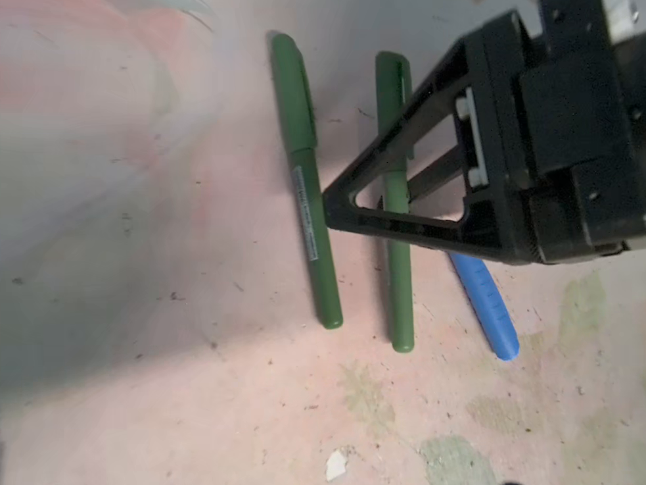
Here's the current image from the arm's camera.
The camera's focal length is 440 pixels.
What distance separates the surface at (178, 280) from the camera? It's roughly 19.0 centimeters from the lens.
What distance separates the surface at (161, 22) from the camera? It's roughly 21.4 centimeters from the lens.
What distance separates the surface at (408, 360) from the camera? It's roughly 22.1 centimeters from the lens.
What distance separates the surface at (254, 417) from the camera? It's roughly 18.9 centimeters from the lens.
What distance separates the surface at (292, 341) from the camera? It's roughly 20.3 centimeters from the lens.
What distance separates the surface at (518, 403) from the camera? It's roughly 23.8 centimeters from the lens.
